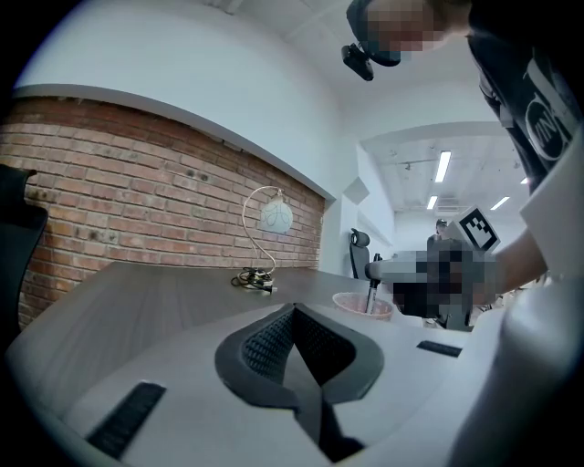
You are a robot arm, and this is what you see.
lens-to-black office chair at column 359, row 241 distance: 46.9 inches
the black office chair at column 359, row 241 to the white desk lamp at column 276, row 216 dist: 38.7 inches
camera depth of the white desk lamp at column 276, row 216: 19.8 inches
